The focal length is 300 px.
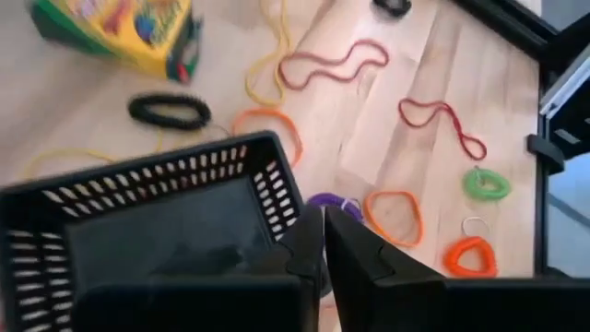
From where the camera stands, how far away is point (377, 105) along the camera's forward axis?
1.056 ft

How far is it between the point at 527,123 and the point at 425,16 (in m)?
0.20

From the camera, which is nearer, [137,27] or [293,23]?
[137,27]

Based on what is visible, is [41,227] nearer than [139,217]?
Yes

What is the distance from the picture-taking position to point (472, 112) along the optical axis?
0.37 m

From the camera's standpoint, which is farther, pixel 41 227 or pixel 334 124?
pixel 334 124

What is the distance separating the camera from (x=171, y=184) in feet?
0.68

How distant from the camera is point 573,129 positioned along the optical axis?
0.51 meters

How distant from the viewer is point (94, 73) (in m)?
0.23

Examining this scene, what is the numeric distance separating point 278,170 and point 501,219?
0.894ft

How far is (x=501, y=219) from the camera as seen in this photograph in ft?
1.07

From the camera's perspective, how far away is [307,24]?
328 millimetres

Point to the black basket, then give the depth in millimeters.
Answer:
(158, 230), 210 millimeters

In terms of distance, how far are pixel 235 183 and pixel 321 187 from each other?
7.5 cm

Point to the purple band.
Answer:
(333,200)

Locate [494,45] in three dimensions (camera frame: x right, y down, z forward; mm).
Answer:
(296, -185, 444)

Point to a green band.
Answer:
(487,184)

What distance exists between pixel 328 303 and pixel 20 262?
19.3cm

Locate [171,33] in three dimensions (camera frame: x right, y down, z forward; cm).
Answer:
(-10.1, -10.8, 23.7)

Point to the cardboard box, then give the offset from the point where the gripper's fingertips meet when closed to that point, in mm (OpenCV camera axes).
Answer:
[121,27], offset (-144, -127, 115)

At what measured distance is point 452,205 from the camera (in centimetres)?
31.0
